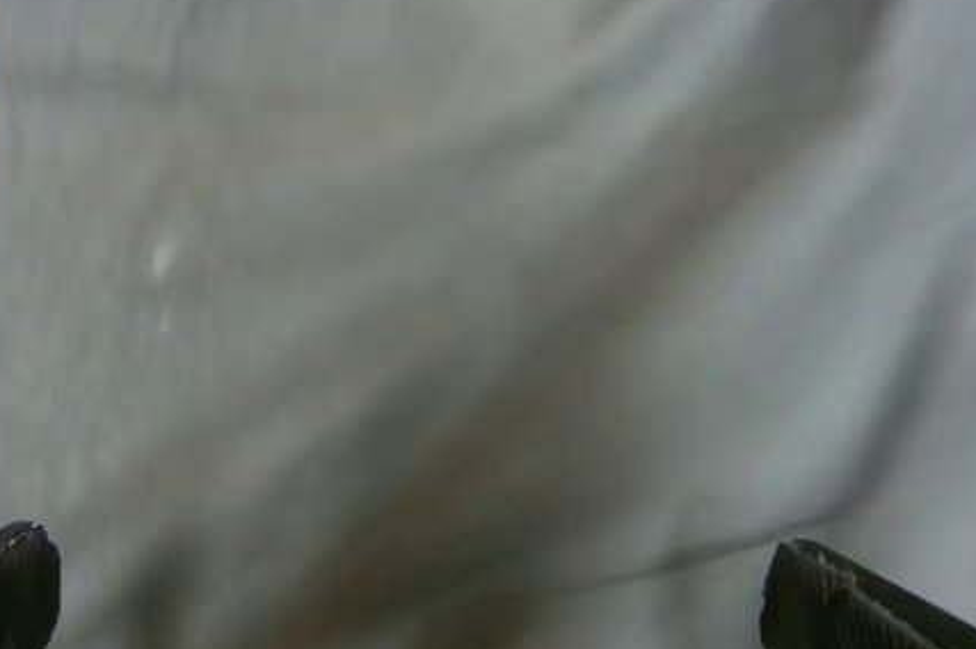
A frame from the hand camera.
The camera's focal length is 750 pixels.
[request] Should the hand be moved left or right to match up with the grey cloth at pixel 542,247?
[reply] right
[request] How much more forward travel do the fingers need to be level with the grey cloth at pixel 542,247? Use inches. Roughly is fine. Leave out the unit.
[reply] 4
